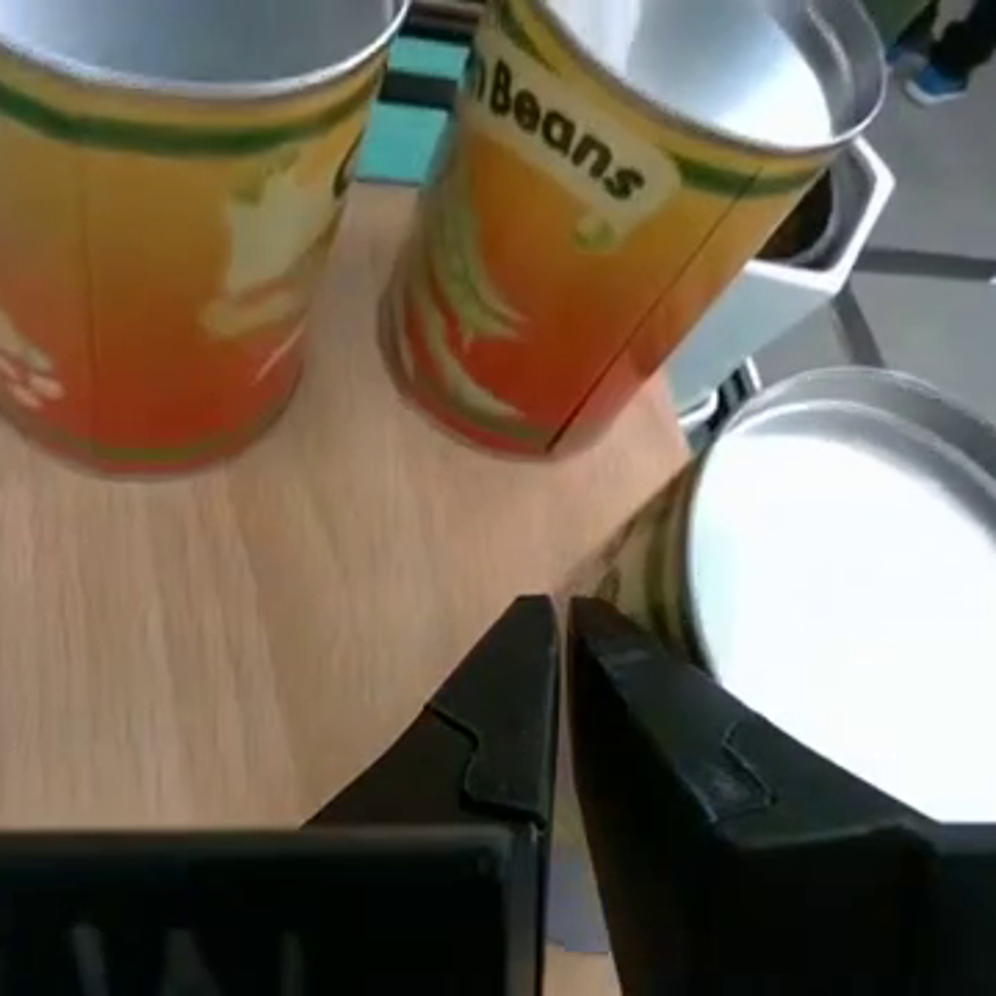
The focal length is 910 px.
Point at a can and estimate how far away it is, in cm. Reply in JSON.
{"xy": [654, 123], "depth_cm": 13.2}
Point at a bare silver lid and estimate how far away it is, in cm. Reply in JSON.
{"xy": [195, 45], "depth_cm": 10.8}
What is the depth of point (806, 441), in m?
0.119
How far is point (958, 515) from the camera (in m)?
0.128
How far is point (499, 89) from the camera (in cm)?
14.6
